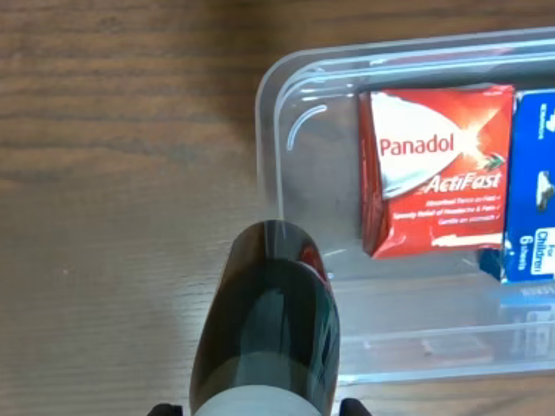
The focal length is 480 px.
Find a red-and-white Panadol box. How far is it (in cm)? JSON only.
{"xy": [436, 130], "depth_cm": 23.2}
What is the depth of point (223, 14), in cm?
25.6
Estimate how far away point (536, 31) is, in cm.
25.2
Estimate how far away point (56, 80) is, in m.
0.264
